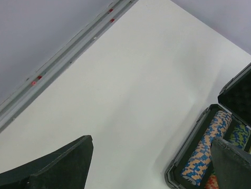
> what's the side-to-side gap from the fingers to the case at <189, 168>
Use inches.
Right 2.8 inches.
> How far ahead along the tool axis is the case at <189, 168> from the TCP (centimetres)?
Around 8.9 centimetres.
